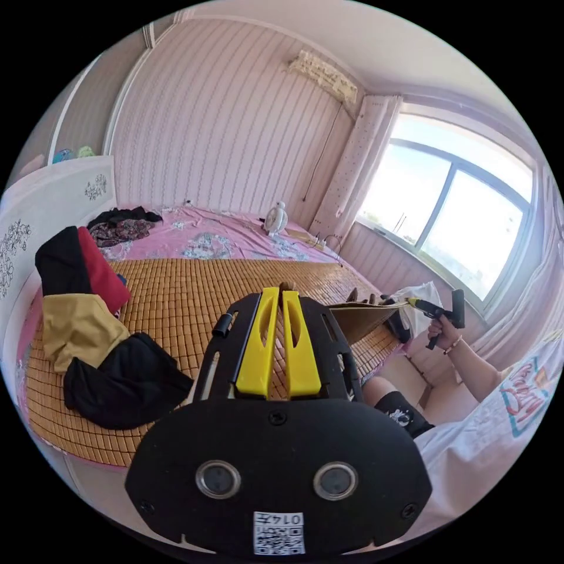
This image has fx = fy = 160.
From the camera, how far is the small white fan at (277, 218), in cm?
The camera is 137.0 cm from the small white fan at (277, 218).
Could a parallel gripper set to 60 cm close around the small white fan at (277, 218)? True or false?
True
